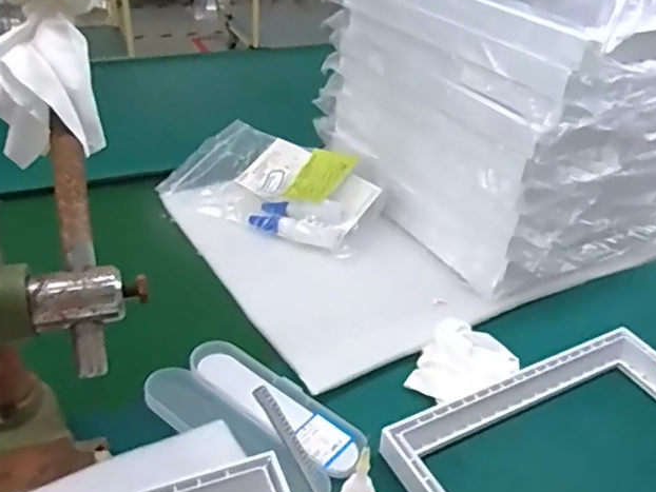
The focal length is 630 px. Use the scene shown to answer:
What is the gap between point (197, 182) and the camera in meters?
0.81

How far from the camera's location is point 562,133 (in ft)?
1.76

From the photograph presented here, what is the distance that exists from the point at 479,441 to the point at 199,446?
9.49 inches

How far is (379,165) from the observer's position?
2.479 feet

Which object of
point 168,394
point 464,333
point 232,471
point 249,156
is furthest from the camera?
point 249,156

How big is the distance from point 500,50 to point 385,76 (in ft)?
0.54

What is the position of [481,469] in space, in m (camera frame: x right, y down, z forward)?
(0.132, 0.192, 0.540)

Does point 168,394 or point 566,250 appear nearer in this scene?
point 168,394

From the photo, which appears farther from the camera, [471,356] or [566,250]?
[566,250]

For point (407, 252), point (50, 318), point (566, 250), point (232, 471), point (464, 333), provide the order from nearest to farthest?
point (50, 318), point (232, 471), point (464, 333), point (566, 250), point (407, 252)

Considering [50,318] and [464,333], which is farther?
[464,333]

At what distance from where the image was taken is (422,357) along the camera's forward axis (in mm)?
568

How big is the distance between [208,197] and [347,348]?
0.855ft

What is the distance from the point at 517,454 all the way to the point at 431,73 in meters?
0.37

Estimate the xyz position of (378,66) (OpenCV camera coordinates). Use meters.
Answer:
(0.056, -0.200, 0.709)

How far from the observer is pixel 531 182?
567 mm

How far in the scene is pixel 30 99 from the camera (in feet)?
1.06

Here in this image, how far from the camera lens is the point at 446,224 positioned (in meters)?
0.69

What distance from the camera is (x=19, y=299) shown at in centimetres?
31.2

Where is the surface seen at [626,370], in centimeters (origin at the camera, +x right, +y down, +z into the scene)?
(27.4, 11.4, 57.7)

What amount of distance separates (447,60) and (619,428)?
369 mm

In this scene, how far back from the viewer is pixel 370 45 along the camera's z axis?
2.324ft

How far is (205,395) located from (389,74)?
0.40m
